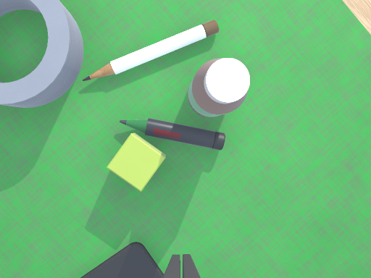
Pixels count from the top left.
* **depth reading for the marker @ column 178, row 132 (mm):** 321
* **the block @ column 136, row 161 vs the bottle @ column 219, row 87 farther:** block
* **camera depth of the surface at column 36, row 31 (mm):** 329
